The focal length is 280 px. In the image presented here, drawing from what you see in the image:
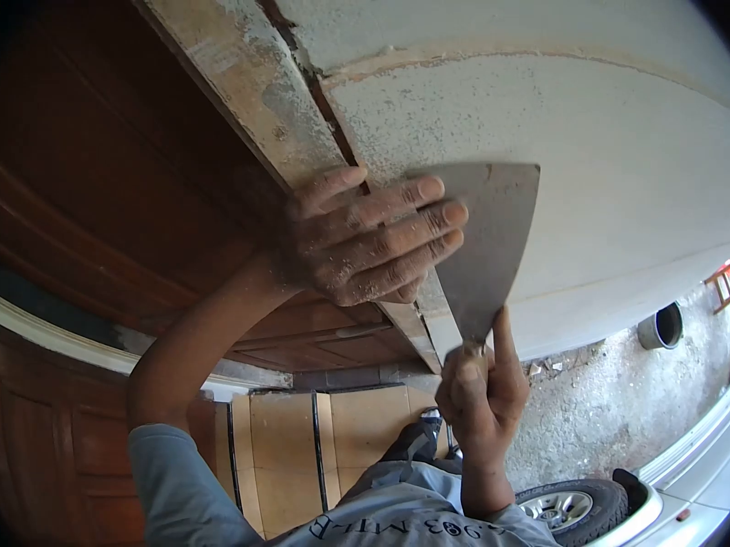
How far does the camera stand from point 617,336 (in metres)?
1.24

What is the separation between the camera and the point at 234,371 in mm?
1068

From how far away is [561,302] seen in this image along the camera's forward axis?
122.6 centimetres

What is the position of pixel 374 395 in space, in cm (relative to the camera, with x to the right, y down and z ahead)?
(4.7, 60.4, 129.6)

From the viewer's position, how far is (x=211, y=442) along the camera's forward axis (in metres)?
1.03

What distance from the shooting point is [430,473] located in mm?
468

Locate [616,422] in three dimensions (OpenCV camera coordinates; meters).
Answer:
(1.548, 0.893, 0.992)

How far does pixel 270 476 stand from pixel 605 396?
1.97 m

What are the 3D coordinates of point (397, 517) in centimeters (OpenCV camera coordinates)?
(3.7, 28.2, 23.0)

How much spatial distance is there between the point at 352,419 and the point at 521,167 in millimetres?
1401

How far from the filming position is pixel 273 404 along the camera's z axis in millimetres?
1224

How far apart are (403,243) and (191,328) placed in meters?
0.19

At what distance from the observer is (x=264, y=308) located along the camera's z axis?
0.22 m

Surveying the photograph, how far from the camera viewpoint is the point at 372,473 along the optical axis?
50.4 centimetres

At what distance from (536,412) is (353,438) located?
1022 mm

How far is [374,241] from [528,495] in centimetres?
159.1

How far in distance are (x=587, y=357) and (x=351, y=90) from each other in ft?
6.20

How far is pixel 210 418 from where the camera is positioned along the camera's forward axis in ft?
3.50

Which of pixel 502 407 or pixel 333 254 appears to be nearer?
pixel 333 254
